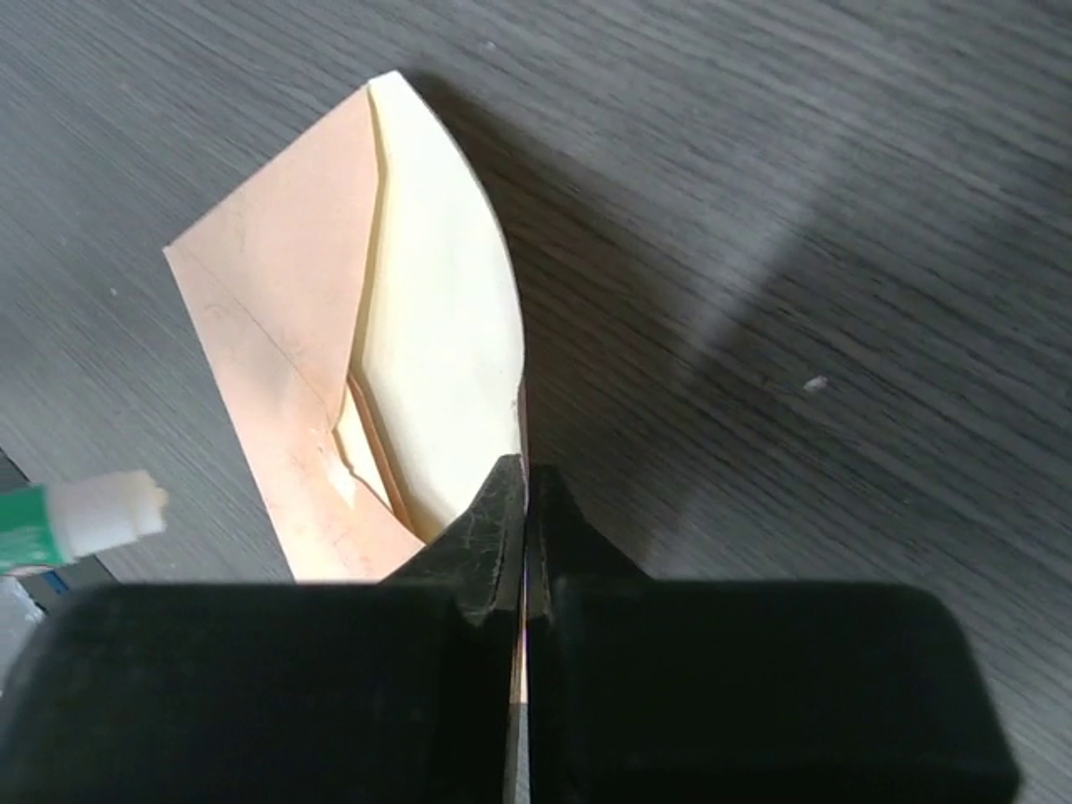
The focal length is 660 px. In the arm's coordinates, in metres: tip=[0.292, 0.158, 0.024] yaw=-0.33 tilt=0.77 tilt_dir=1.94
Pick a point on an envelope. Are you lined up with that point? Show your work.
Envelope: at (347, 288)
Where the gripper would land if lowered vertically: (550, 464)
Gap right in the picture ≈ -0.058 m
Gap up in the picture ≈ 0.038 m
Picture right, in the arm's axes = (cos(yaw), sin(yaw)) = (cos(-0.33), sin(-0.33)) = (0.946, -0.324)
Picture up, in the arm's axes = (-sin(yaw), cos(yaw)) = (0.324, 0.946)
Move = gap right × picture right + gap up × picture up = -0.058 × (0.946, -0.324) + 0.038 × (0.324, 0.946) = (-0.043, 0.055) m
New position = tip + move = (0.292, 0.158) + (-0.043, 0.055) = (0.249, 0.213) m
Distance to move = √((-0.043)² + 0.055²) = 0.070 m
Lined up (within 0.02 m)? 0.070 ≥ 0.02, so no
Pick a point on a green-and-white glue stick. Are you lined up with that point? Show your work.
Green-and-white glue stick: at (54, 526)
Where the gripper would land if lowered vertically: (550, 464)
Gap right in the picture ≈ -0.084 m
Gap up in the picture ≈ -0.008 m
Picture right, in the arm's axes = (cos(yaw), sin(yaw)) = (cos(-0.33), sin(-0.33)) = (0.946, -0.324)
Picture up, in the arm's axes = (-sin(yaw), cos(yaw)) = (0.324, 0.946)
Move = gap right × picture right + gap up × picture up = -0.084 × (0.946, -0.324) + (-0.008) × (0.324, 0.946) = (-0.082, 0.020) m
New position = tip + move = (0.292, 0.158) + (-0.082, 0.020) = (0.210, 0.178) m
Distance to move = √((-0.082)² + 0.020²) = 0.084 m
Lined up (within 0.02 m)? 0.084 ≥ 0.02, so no
